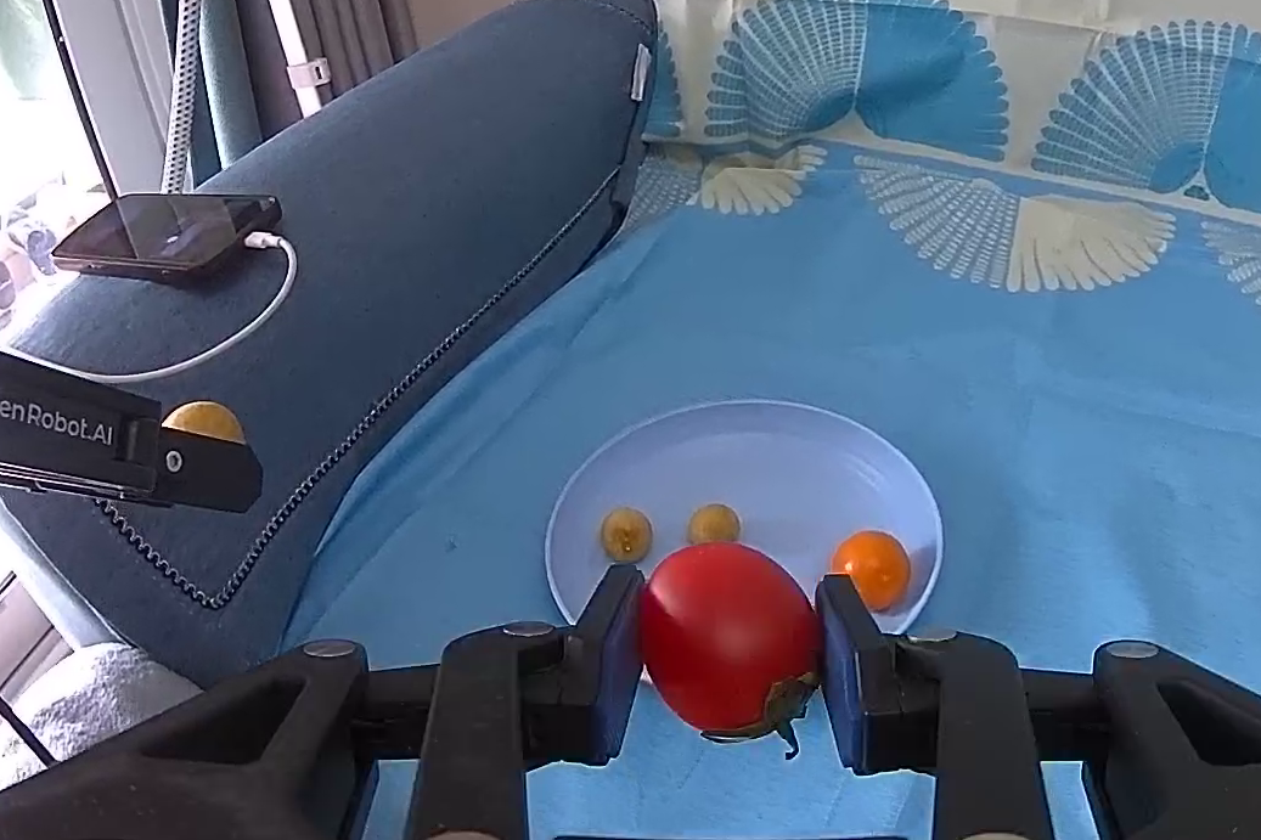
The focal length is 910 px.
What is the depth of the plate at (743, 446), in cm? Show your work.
Real size: about 20.0 cm
Opposite edges: (555, 503), (940, 518)
Apparent size = sqrt((940 - 555)^2 + (518 - 503)^2) = 385 px
Depth = focal length * real size / apparent size = 910 * 20.0 / 385 = 47.3 cm
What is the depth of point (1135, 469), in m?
0.488
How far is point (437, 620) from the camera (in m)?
0.441
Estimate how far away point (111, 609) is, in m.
0.347
